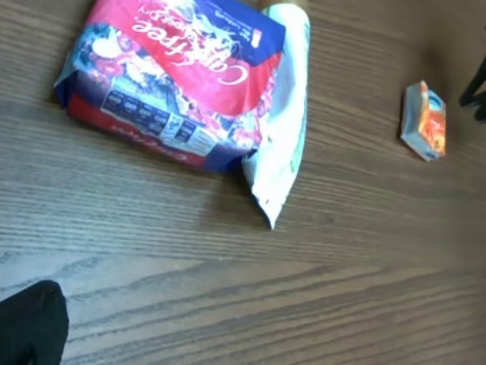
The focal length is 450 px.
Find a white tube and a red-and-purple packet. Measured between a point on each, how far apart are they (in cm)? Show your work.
White tube: at (272, 164), depth ~ 32.7 cm
Red-and-purple packet: at (171, 70), depth ~ 29.0 cm
Gap across the image ~ 8.9 cm
Depth gap = 32.7 - 29.0 = 3.7 cm
Straight-line distance = sqrt(gap across the image**2 + depth gap**2) = sqrt(8.9**2 + 3.7**2) = 9.6 cm
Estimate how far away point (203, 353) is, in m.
0.293
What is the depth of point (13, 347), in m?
0.079
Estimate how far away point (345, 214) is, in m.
0.404
